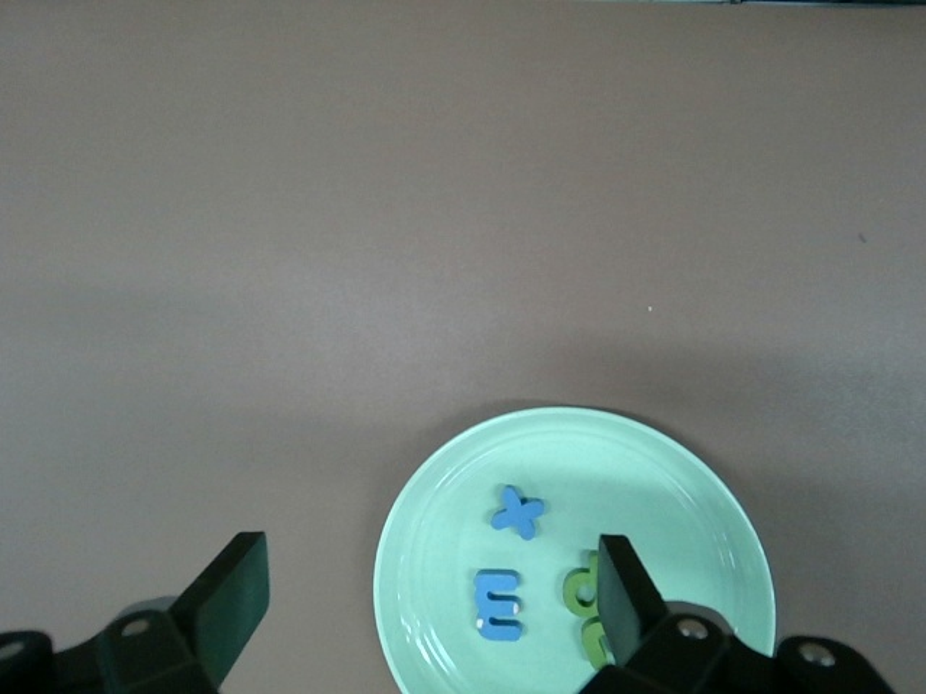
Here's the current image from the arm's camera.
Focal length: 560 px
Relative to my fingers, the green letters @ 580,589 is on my right.
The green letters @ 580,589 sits 30 cm from the camera.
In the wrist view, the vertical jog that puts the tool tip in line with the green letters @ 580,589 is 8 cm down.
